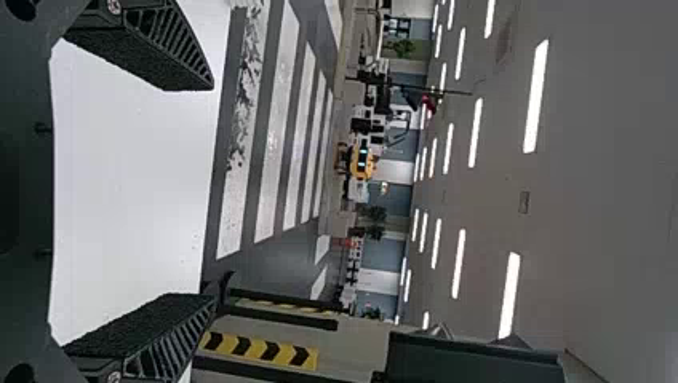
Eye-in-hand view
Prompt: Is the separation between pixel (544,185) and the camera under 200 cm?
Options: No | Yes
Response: No

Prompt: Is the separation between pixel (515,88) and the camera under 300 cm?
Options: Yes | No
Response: No

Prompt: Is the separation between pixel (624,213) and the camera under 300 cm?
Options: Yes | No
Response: Yes

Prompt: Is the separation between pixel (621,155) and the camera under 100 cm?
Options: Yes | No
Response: No

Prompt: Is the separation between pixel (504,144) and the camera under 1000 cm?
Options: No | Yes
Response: Yes

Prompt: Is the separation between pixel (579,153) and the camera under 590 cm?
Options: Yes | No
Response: Yes

